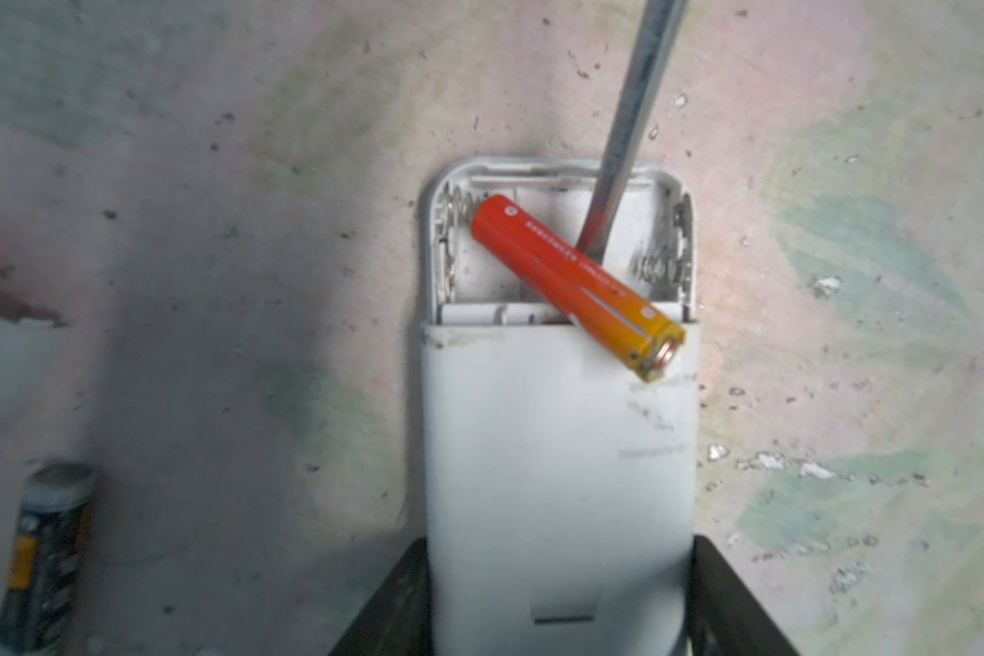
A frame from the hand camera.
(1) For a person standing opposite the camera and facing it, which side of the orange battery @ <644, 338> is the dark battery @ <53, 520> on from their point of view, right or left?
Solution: right
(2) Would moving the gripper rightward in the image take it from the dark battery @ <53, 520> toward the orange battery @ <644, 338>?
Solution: yes
